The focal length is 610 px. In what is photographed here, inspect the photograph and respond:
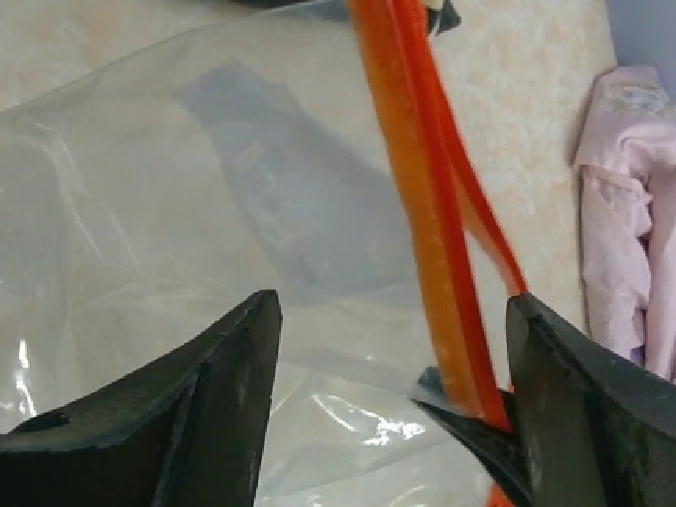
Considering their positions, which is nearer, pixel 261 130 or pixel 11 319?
pixel 11 319

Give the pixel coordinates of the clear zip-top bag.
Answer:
(117, 214)

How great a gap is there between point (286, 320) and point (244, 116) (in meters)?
0.128

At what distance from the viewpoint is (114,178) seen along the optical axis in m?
0.330

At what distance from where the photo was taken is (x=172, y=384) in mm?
93

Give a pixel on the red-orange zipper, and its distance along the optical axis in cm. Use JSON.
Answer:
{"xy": [422, 198], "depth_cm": 12.7}

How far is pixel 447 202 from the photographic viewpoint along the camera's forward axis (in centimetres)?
12.7

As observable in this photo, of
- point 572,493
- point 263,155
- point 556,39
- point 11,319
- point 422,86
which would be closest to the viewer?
point 572,493

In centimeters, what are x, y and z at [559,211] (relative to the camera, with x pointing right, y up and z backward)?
(21.3, 4.0, -56.9)

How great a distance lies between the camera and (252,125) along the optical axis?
0.380 meters

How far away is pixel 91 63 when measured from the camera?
1.073ft

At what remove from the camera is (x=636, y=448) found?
0.218ft

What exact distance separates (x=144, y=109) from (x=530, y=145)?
352mm

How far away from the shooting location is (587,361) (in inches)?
3.83

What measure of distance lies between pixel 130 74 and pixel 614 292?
0.465 m

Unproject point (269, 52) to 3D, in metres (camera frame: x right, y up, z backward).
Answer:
(-0.044, 0.129, -0.390)

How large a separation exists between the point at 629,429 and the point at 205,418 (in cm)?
5.9

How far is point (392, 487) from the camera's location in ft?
1.412

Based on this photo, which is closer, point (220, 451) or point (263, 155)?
point (220, 451)
